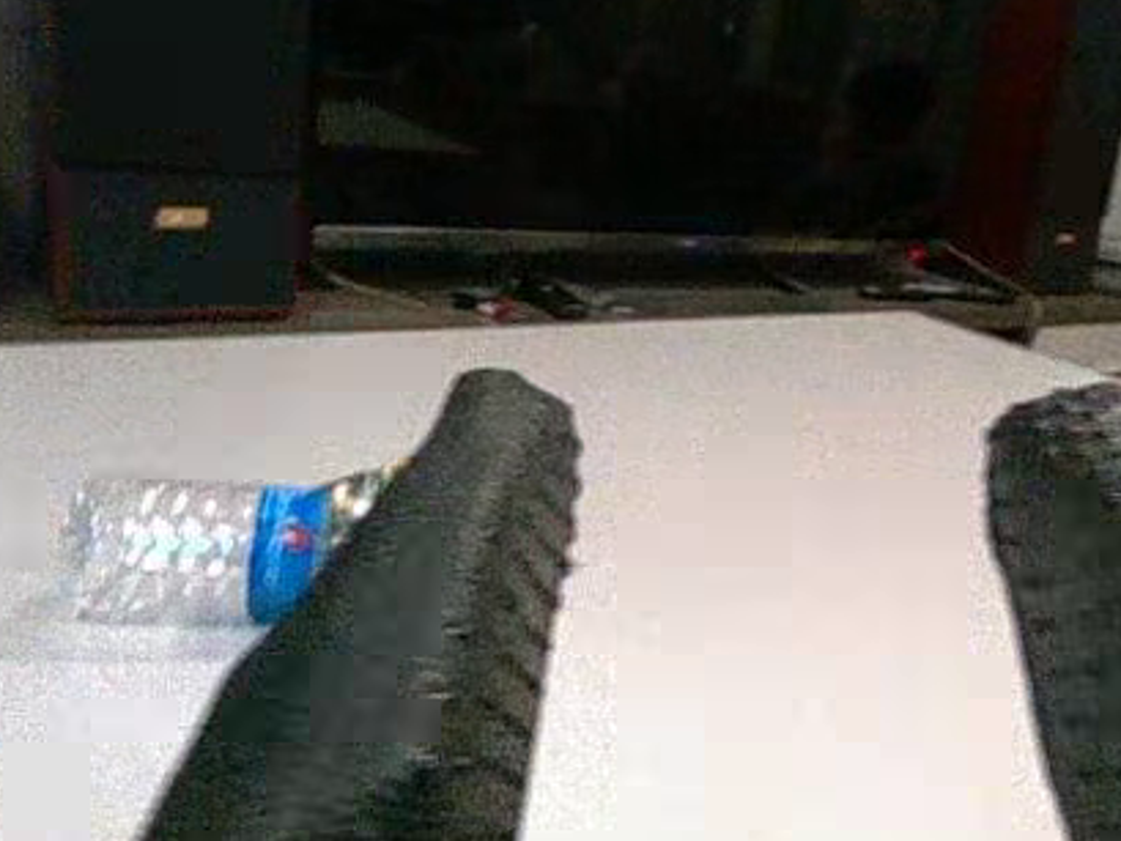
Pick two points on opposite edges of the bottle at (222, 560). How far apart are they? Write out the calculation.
Real span: about 5.0 cm
Opposite edges: (220, 484), (225, 626)
Span in the image = sqrt((225 - 220)^2 + (626 - 484)^2) = 142 px
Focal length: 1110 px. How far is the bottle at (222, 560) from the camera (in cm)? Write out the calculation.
Distance from the camera = focal length * real span / span in the image = 1110 * 5.0 / 142 = 39.1 cm
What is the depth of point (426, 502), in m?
0.077
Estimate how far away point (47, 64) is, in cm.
102.4
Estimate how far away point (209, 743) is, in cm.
6.1
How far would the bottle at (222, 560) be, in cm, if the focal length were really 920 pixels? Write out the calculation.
Distance from the camera = focal length * real span / span in the image = 920 * 5.0 / 142 = 32.4 cm
